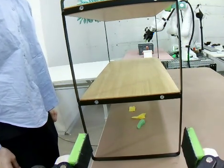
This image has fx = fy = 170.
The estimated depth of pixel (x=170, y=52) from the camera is 2.67 m.
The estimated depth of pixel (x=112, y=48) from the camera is 3.47 m.
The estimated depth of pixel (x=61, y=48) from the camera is 2.19 m.
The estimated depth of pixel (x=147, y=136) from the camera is 0.45 m.
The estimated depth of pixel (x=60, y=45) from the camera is 2.14 m.
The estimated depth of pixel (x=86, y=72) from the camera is 1.32 m.
